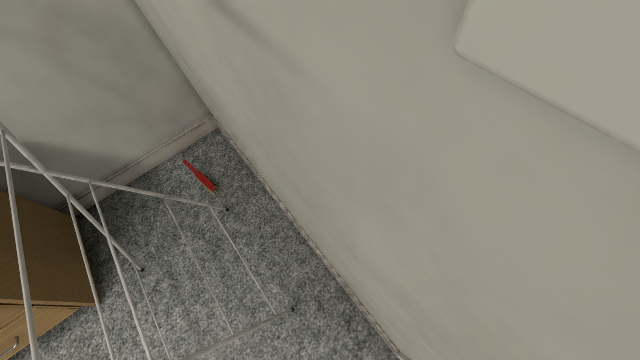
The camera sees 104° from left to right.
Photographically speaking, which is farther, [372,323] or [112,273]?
[112,273]

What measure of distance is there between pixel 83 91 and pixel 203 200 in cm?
68.3

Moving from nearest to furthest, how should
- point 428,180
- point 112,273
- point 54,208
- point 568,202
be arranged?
point 568,202, point 428,180, point 112,273, point 54,208

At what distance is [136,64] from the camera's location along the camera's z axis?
112.8 centimetres

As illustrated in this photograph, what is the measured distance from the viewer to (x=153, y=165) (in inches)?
59.32

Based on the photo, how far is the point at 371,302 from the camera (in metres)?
0.658

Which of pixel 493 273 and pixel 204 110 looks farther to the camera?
pixel 204 110

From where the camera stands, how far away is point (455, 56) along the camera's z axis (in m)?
0.069

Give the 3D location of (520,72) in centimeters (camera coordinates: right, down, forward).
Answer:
(3.9, -2.1, 5.0)

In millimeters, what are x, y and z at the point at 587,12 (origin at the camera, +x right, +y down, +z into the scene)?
(40, -25, 38)

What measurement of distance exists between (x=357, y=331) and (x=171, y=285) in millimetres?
869

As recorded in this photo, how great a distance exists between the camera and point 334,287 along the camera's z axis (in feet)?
3.634

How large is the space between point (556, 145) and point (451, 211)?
0.058 meters

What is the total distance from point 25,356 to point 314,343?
1270mm

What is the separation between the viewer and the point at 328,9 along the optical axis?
0.100 meters

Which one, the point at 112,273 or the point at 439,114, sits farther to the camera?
the point at 112,273

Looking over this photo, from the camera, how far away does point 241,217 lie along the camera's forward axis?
4.295 ft

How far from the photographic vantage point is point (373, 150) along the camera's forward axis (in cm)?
14.1

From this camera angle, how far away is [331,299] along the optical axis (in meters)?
1.087

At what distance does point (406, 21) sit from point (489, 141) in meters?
0.044

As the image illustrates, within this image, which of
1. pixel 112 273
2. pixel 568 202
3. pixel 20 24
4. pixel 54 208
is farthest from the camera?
pixel 54 208

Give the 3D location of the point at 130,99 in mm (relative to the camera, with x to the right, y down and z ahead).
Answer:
(-904, -384, 1207)

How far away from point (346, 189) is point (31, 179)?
1.657m
